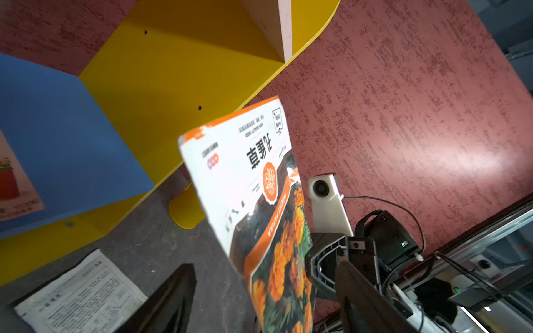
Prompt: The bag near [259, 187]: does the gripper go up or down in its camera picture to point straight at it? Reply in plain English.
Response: To line up on the bag near [259, 187], the camera view shows the gripper should go up.

